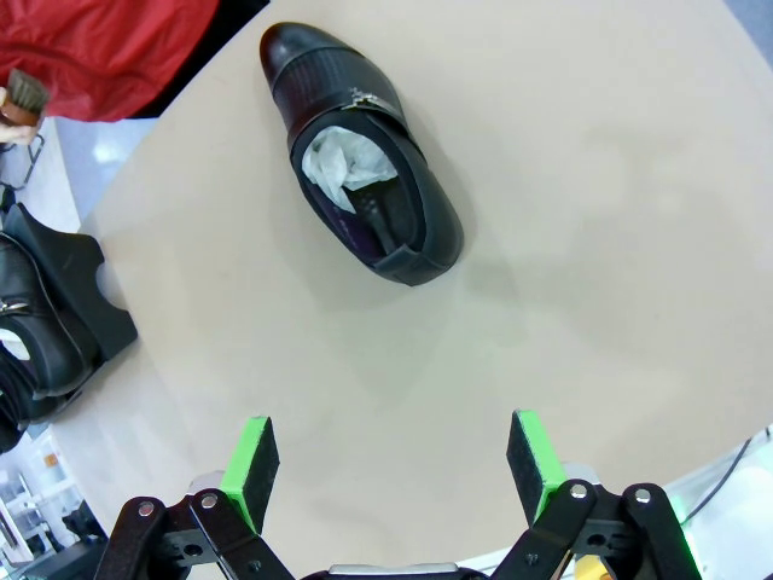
### Estimate how far from the lens the black shoe seen at (315, 103) is. In m, please.
0.289 meters.

### Would you say the black shoe seen at (315, 103) is wider than 0.04 meters? Write 1 for yes and 0 for no.
1

